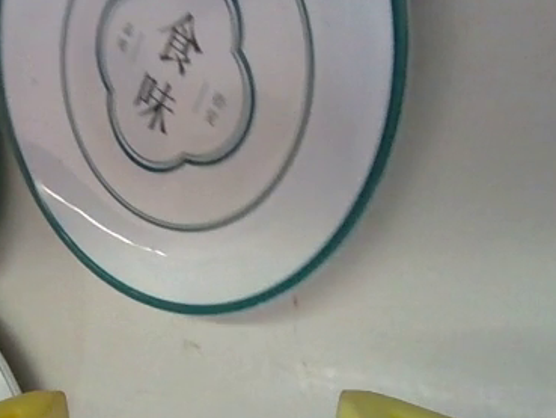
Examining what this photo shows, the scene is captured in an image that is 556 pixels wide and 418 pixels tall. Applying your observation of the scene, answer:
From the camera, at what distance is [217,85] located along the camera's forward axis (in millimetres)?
203

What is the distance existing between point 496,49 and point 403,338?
0.089 meters

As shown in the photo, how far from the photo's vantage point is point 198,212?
218 millimetres

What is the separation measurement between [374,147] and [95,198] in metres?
0.130

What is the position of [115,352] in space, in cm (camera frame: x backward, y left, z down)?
(-26.9, 7.6, 6.7)

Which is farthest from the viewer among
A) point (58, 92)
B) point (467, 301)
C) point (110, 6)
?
point (58, 92)

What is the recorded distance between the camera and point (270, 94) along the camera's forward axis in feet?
0.633

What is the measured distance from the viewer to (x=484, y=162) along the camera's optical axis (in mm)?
169

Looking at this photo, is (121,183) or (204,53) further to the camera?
(121,183)

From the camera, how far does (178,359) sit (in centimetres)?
24.7

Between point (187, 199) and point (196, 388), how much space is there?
3.23 inches

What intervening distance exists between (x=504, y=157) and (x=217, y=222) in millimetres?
96

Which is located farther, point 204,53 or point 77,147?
point 77,147

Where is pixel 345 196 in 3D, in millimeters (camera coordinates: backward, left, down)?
(-175, -19, -3)

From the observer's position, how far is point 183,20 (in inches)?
8.06

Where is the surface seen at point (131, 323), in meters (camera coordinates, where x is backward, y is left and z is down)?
(-0.258, 0.065, 0.051)

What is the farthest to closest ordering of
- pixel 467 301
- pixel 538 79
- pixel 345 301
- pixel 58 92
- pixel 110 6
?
pixel 58 92 → pixel 110 6 → pixel 345 301 → pixel 467 301 → pixel 538 79

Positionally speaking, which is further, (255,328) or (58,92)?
(58,92)

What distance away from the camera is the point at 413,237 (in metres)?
0.183

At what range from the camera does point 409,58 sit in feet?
0.566

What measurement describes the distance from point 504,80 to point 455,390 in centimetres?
9.1

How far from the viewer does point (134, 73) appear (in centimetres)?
22.2

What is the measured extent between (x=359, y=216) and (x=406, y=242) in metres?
0.022
